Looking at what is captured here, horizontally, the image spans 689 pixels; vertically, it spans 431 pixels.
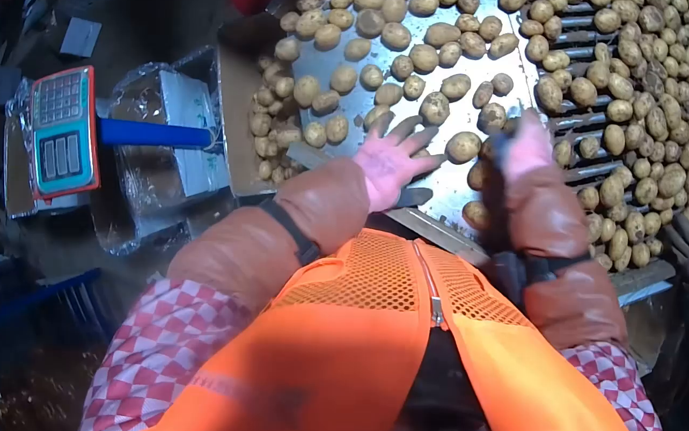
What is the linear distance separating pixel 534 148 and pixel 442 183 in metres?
0.18

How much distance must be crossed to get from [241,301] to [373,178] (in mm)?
238

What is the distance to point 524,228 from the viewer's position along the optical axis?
352 mm

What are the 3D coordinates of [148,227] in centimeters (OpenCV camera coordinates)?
(-62.3, 5.6, 91.8)

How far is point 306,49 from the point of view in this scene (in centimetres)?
54.5

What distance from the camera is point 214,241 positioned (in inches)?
12.71

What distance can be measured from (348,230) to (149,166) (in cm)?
92.5

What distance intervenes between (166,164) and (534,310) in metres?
1.16

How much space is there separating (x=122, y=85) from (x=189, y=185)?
41.0 cm

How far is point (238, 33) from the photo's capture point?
2.285 ft

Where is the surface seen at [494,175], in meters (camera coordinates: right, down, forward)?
(0.241, -0.059, 0.490)

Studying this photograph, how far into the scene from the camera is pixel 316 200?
15.42 inches

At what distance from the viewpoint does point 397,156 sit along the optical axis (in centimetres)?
45.8

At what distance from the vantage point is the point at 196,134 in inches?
35.84

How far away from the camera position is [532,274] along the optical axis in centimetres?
35.9

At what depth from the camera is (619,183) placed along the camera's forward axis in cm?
40.3

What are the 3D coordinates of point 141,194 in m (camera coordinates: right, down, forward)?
(-0.635, -0.046, 0.895)
